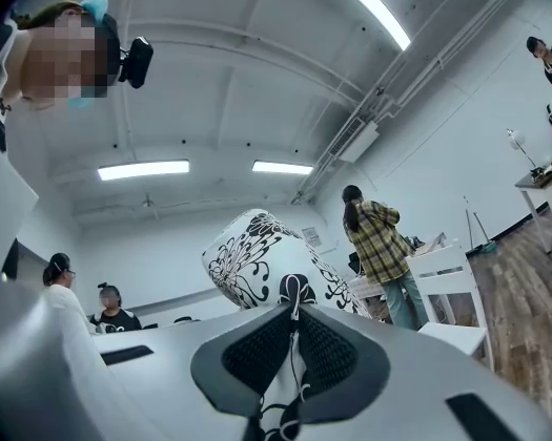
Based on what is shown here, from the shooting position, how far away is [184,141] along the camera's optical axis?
213.7 cm

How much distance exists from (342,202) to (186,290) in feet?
12.612

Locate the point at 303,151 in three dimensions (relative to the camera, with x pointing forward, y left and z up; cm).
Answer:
(321.5, -56.6, 149.4)

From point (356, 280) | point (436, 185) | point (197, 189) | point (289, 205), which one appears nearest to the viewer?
point (356, 280)

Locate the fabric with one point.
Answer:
[293, 344]

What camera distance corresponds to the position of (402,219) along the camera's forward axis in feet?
8.343

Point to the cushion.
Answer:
[260, 255]

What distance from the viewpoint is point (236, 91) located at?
72.07 inches

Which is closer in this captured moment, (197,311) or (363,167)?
(197,311)

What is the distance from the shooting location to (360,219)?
3.911ft

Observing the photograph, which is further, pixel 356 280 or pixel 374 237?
pixel 356 280

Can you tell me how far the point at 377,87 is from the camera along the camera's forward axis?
1.649 metres

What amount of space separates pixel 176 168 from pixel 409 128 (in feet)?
12.699

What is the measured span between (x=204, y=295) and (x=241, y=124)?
2.880 m

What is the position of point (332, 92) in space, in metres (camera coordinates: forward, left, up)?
(2.079, -0.872, 2.121)

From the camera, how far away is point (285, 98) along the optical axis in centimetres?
210.8

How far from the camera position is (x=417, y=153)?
81.16 inches

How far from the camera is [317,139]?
302.7 cm

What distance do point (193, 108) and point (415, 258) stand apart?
2.813m
